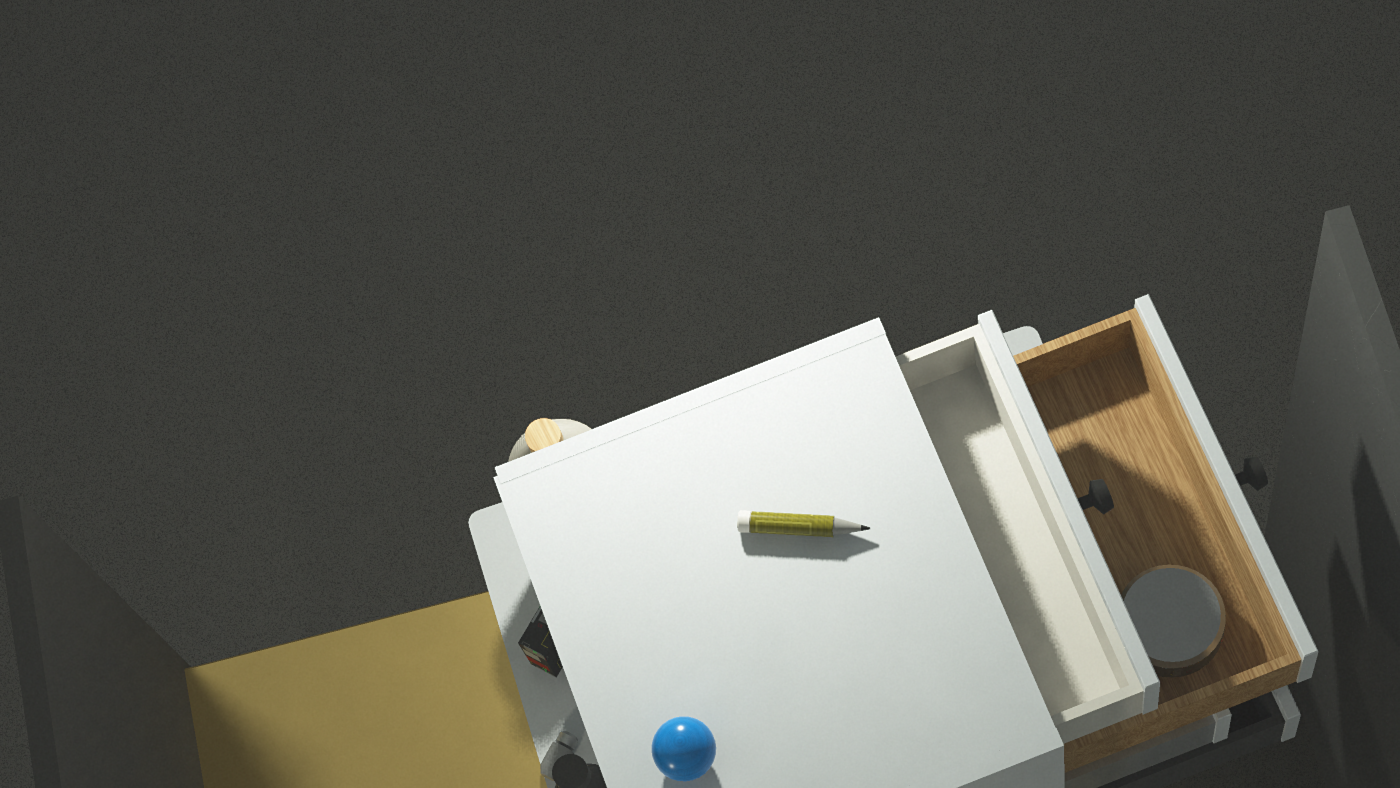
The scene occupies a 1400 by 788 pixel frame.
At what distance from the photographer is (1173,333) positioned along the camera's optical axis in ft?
11.197

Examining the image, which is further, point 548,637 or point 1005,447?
point 548,637

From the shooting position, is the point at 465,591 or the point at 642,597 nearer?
the point at 642,597

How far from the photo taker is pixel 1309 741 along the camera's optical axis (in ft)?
10.577

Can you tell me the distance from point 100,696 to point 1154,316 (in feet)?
2.993

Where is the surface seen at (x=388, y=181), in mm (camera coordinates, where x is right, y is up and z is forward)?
(-379, 259, 3603)

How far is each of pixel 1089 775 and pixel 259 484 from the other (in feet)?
4.599

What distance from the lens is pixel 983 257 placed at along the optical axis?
3475 mm

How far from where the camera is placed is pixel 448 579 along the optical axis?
134.21 inches

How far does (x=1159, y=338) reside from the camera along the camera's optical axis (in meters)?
2.368

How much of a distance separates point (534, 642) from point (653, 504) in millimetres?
438

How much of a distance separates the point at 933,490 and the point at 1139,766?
0.339 metres

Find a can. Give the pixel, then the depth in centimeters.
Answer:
(1176, 618), 232.3 centimeters

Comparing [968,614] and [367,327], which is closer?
[968,614]

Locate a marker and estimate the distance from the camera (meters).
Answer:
(795, 524), 2.216 meters

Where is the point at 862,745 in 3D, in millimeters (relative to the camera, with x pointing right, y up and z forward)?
(119, -257, 2165)

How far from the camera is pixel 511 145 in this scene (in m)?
3.601

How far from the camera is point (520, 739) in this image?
269.5 centimetres

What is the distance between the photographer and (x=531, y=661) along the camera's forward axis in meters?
2.704
